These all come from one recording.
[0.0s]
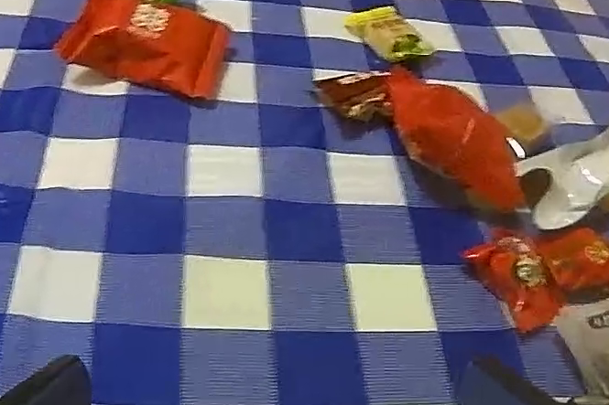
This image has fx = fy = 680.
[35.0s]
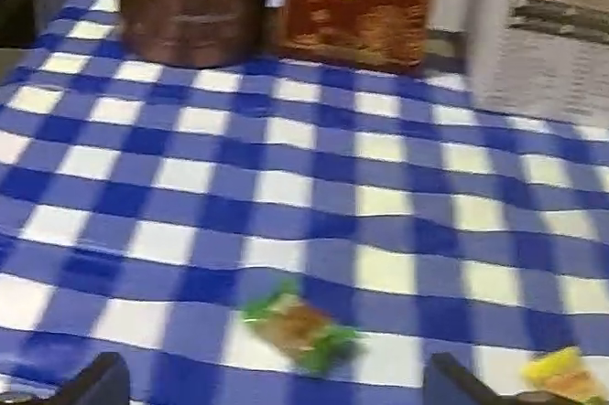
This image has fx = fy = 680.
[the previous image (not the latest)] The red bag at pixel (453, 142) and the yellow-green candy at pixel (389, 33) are 4 inches apart.
